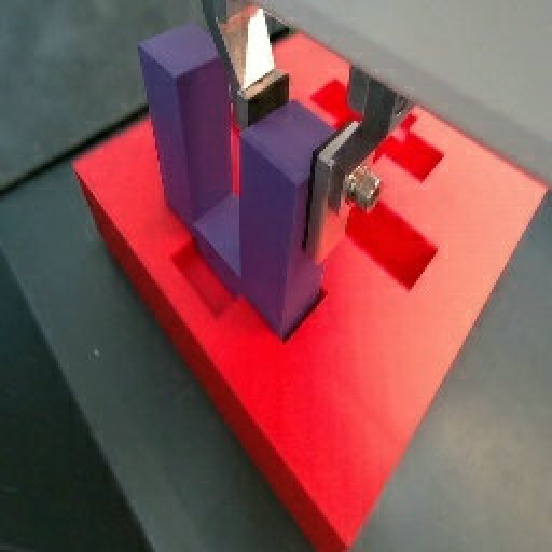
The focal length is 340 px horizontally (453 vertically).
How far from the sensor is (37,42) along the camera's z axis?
0.950ft

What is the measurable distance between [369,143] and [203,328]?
10.2cm

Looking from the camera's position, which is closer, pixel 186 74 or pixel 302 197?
pixel 302 197

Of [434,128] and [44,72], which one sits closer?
[434,128]

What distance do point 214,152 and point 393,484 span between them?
0.170m

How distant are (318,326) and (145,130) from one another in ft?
0.545

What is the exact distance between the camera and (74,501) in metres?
0.143

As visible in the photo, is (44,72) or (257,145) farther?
(44,72)

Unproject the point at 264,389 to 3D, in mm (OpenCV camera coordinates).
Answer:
(-2, 38, 155)

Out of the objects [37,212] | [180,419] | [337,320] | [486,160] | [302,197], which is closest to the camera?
[302,197]

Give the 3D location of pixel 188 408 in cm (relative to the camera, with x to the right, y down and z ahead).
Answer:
(-4.9, 5.9, 20.4)

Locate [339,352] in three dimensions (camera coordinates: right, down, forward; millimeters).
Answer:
(34, 27, 166)

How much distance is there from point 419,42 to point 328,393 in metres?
0.118

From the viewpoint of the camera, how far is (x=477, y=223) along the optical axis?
212 millimetres

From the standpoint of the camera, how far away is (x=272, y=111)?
0.438 feet

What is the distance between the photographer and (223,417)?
202 millimetres

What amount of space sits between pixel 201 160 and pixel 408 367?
13.0 cm

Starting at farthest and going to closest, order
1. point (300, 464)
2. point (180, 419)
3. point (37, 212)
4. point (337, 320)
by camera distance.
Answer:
1. point (37, 212)
2. point (180, 419)
3. point (337, 320)
4. point (300, 464)

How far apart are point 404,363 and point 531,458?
107 mm

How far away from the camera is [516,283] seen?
10.21 inches

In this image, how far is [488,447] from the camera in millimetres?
199

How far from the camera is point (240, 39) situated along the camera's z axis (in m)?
0.121

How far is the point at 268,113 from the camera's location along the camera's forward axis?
0.133 m
